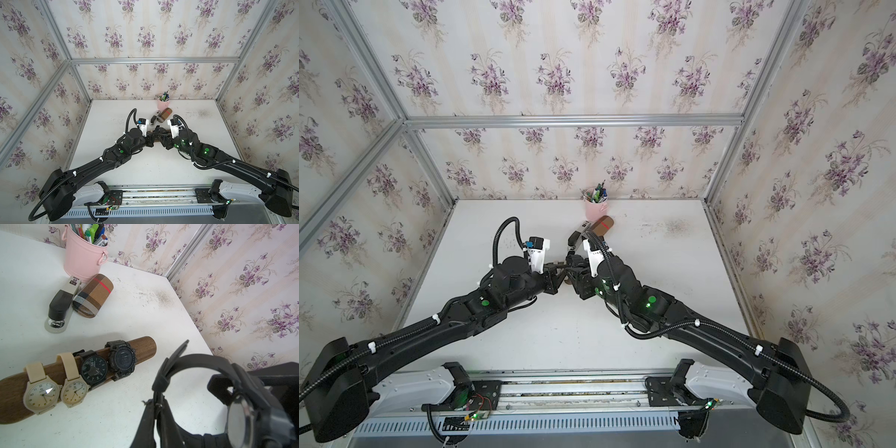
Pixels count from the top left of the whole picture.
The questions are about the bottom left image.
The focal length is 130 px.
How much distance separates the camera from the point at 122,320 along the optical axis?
40.0 centimetres

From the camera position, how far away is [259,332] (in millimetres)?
521

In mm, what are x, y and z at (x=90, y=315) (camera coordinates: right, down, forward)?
(-147, -50, 329)

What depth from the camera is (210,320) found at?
670 millimetres

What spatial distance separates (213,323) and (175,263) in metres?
0.399

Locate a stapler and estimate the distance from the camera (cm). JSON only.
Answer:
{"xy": [60, 305], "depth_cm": 25.5}

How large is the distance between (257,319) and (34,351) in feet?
2.452

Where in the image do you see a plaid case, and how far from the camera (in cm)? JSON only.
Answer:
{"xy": [93, 295], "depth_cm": 33.9}

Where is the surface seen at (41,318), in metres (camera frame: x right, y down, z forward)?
(-0.229, -0.036, 0.284)

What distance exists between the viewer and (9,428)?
0.631 ft

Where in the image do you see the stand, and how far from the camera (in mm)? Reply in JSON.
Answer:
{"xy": [144, 348], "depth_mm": 283}

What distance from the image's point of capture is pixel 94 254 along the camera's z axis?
336 mm

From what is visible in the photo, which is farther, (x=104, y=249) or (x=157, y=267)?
(x=157, y=267)

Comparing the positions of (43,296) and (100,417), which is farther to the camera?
(43,296)

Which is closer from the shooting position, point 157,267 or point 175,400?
point 175,400

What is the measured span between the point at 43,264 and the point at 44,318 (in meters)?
0.166

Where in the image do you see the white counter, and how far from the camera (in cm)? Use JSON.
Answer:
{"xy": [19, 282], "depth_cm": 29.8}

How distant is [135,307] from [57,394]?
1.147ft

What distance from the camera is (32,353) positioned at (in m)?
0.247

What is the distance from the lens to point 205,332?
69.8 cm

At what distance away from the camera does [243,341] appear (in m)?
0.568
